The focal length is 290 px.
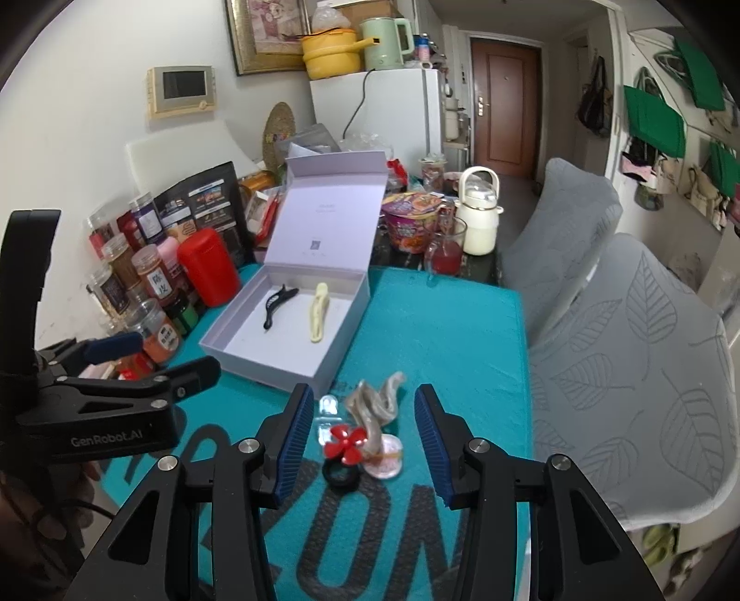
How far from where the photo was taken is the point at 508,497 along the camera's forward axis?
0.057 metres

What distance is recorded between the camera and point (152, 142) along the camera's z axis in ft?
1.503

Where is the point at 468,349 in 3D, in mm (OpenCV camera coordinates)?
(160, 51, 412)

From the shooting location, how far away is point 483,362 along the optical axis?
39.1 centimetres

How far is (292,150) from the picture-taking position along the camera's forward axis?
2.136ft

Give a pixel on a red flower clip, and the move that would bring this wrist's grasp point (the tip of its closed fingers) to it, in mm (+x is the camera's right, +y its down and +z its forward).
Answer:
(345,445), offset (-22, 113, 175)

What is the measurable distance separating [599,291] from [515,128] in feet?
12.189

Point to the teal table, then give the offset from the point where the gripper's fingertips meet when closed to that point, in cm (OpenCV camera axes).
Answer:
[444,333], offset (12.8, -0.9, 31.2)

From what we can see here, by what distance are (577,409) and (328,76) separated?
126.5 centimetres

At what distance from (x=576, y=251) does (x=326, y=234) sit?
0.575 metres

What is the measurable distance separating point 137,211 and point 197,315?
268 millimetres

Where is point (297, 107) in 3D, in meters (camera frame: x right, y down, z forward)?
(-0.267, -0.849, 0.910)

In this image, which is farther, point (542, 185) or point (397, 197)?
point (542, 185)

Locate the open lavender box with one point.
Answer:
(259, 361)

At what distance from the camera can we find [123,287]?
0.412 m

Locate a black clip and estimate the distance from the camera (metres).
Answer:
(276,305), 0.525 metres

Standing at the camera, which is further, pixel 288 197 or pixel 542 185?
pixel 542 185

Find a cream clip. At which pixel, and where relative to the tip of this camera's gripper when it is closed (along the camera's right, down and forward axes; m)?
[318, 317], offset (-0.076, -0.034, 0.341)

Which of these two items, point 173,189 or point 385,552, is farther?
point 173,189

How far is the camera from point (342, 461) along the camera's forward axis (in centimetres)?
29.3

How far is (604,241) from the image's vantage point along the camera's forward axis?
1.418 ft

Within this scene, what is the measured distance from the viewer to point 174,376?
11.8cm

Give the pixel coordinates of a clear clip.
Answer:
[327,407]
